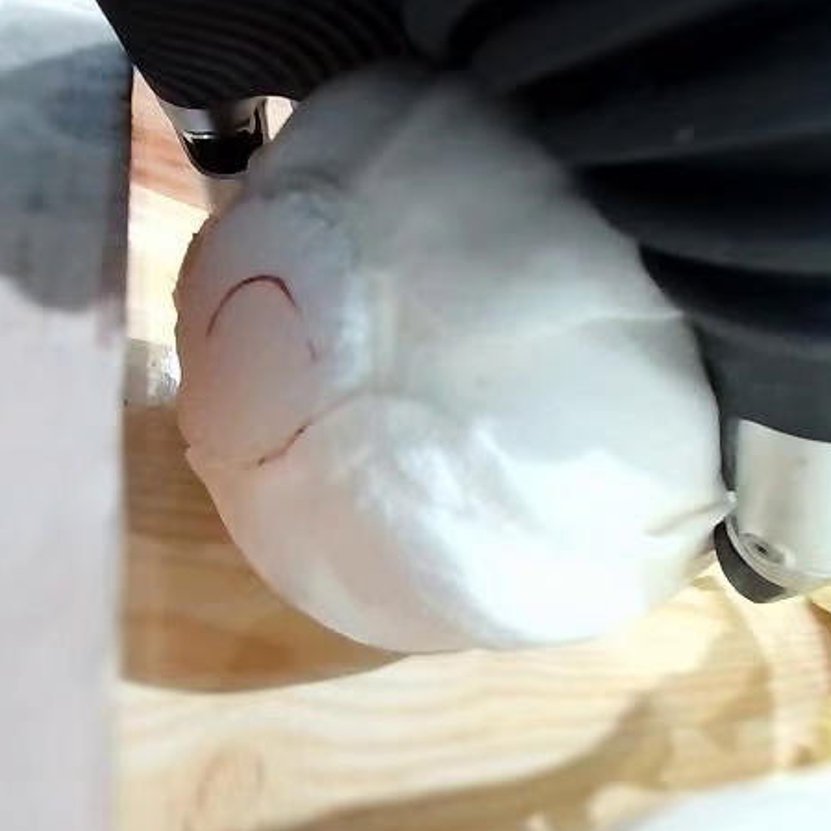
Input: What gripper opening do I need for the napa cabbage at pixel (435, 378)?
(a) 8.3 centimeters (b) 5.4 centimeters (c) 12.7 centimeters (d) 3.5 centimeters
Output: a
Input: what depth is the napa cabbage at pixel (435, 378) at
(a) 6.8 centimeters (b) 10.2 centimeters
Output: a
